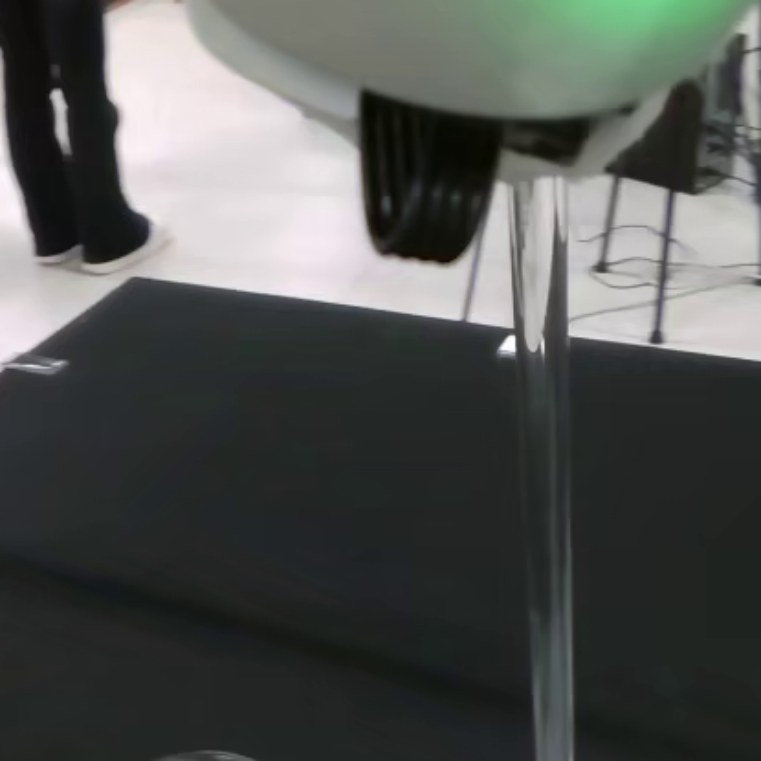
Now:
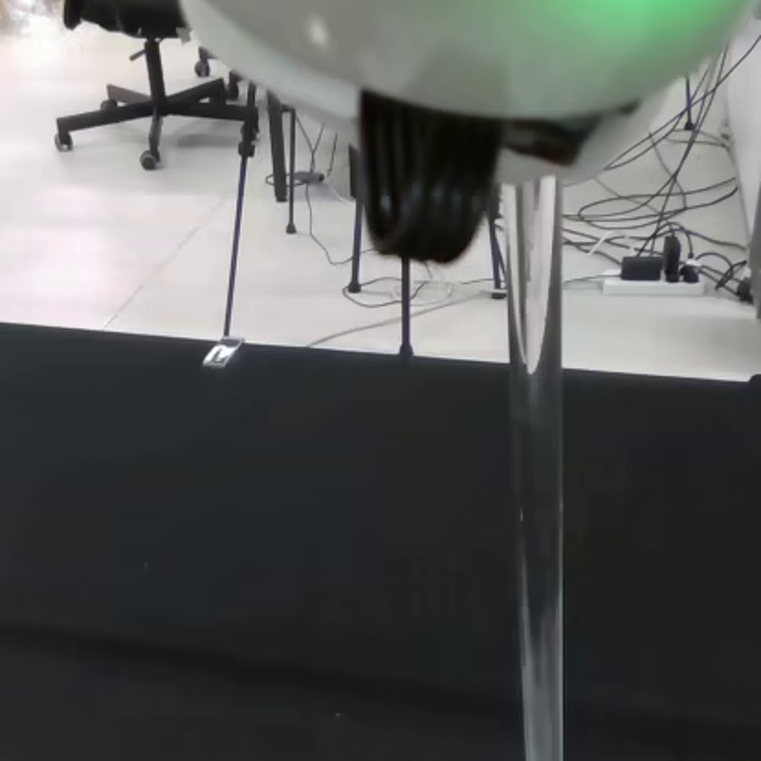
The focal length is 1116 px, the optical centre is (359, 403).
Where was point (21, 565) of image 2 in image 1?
[317, 568]
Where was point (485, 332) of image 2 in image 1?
[741, 322]
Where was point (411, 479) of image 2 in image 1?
[752, 509]
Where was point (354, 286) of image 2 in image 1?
[602, 266]
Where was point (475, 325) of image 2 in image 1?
[732, 314]
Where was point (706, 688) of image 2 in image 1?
out of view
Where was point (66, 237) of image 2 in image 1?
[310, 204]
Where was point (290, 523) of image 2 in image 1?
[611, 549]
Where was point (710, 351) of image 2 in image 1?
out of view
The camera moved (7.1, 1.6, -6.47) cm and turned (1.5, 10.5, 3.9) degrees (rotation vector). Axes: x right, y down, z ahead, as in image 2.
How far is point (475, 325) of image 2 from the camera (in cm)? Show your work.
In image 1: (732, 314)
Lens distortion: small
Without the rotation = (732, 314) rotated by (-1.5, -10.5, -3.9) degrees = (510, 329)
Parallax in x = 510 − 475 = 35 px
Pixels from centre = 510 − 359 = 151 px
Depth = (focal length × move right − pixels from centre × move ahead) ÷ parallax = (1116 × 7.1 − 151 × (-6.47)) ÷ 35 = (7923.6 − (-976.97)) ÷ 35 = 8900.57 ÷ 35 = 254.3 cm
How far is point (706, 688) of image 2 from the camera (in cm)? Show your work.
In image 1: out of view, so can't triangulate
Depth by eye ≈ 55.5 cm
